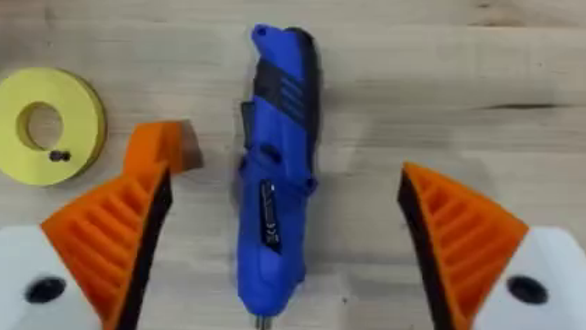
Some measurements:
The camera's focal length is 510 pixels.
Q: please estimate depth for the screwdriver @ x=277, y=202
Report lengths in mm. A rough figure will do. Tell me briefly.
A: About 347 mm from the camera.
Q: Say the depth of the spot at pixel x=438, y=165. Report lengths in mm. A rough figure will do. Answer in a sentence.
A: That's 385 mm.
Q: What's the z-distance of the spot at pixel x=539, y=73 from the camera? Report lengths in mm. A rough figure will do. Answer in a sentence.
A: The depth is 380 mm.
Q: Is the spot at pixel x=260, y=273 less than 600 mm out from the lens? (Y/N)
A: Y.
